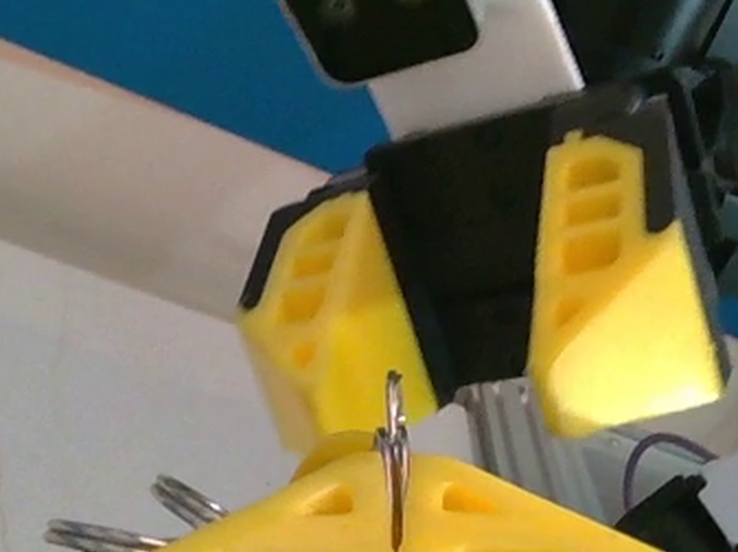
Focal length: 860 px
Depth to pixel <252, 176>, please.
70.7 cm.

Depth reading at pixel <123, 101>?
67.6 cm.

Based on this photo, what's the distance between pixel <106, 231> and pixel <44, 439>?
24.6 cm.

